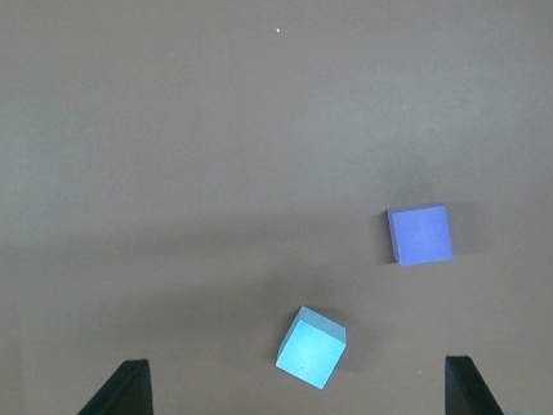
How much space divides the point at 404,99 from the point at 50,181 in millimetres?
442

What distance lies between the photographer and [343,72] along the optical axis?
1.938 ft

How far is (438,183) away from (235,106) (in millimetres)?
264

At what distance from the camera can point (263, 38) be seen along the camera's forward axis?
59.8cm

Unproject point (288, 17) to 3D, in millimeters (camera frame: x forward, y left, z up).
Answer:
(593, -14, 229)

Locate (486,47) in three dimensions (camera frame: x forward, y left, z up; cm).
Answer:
(56.9, -25.3, 19.4)

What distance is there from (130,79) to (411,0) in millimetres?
353

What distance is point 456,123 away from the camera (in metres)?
0.581

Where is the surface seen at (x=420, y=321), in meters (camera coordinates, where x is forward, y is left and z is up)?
(0.605, -0.178, -0.141)

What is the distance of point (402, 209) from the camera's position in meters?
0.567

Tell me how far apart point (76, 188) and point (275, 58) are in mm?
290

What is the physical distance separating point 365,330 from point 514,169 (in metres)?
0.269

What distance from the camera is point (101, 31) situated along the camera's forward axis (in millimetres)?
619

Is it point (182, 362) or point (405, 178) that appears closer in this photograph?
point (405, 178)

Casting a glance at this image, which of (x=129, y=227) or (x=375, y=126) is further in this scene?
(x=129, y=227)

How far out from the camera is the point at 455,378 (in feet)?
0.435

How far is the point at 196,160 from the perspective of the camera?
619mm

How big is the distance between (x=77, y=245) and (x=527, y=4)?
0.622 metres

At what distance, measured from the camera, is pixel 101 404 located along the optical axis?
12.9 centimetres

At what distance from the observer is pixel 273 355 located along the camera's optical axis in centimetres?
62.8

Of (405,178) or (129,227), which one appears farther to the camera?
(129,227)
